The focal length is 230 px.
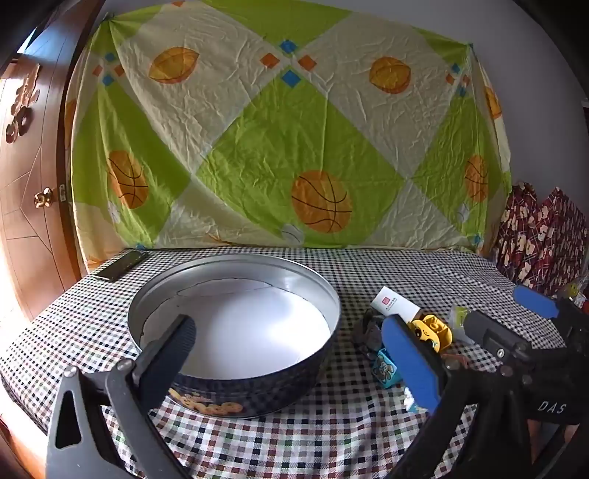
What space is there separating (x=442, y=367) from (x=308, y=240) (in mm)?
533

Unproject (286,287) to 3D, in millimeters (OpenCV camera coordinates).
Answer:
(-3, 61, 382)

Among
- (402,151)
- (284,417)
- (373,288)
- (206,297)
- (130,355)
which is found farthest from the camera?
(402,151)

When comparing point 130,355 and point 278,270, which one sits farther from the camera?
point 278,270

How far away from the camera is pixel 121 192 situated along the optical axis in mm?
456

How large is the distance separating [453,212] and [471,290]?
0.29 meters

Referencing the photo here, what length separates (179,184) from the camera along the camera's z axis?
49.8cm

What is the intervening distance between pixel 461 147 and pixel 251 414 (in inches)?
31.63

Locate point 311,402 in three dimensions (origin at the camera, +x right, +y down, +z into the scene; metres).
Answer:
(0.024, 0.154, 0.193)

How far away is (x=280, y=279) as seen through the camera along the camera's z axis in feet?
1.25

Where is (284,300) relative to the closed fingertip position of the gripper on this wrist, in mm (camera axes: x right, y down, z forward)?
(-6, 43, 231)

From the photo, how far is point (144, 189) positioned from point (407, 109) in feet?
2.38

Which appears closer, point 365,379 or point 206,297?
point 365,379

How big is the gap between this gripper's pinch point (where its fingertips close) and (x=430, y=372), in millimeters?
87

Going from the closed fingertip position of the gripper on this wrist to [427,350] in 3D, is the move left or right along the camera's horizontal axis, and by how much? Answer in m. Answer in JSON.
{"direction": "right", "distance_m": 0.057}

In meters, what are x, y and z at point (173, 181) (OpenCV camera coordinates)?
(-0.284, -0.177, 0.491)

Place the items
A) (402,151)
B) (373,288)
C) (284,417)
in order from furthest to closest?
(402,151) → (373,288) → (284,417)

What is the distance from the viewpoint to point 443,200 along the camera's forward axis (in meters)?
0.54

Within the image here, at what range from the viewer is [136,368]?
61 millimetres

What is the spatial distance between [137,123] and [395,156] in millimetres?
675

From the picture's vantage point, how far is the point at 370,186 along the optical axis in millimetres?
522

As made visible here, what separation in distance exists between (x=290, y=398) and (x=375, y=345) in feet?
0.40

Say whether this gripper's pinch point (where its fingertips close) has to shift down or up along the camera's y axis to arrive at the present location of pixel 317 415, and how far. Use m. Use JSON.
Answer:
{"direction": "down", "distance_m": 0.125}

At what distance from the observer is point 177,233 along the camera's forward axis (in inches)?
21.32

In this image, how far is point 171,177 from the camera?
486 millimetres

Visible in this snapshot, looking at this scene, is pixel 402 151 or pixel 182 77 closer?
pixel 182 77

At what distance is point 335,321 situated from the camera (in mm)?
234
